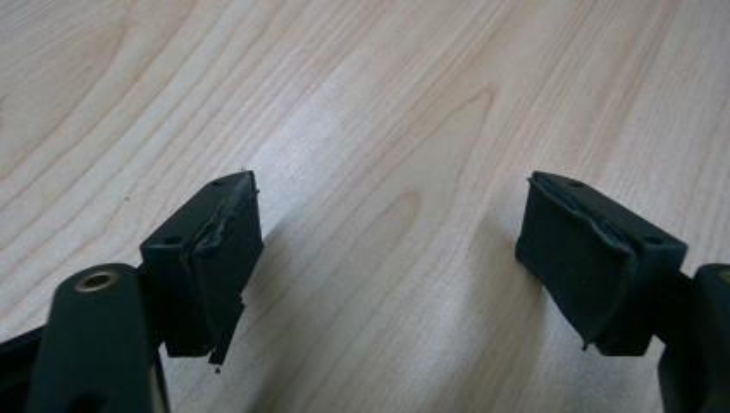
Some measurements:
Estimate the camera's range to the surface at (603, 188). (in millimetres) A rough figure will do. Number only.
111
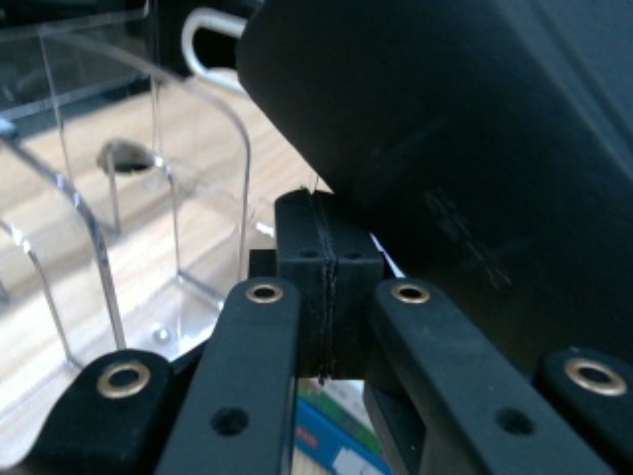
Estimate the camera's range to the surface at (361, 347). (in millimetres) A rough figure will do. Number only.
92
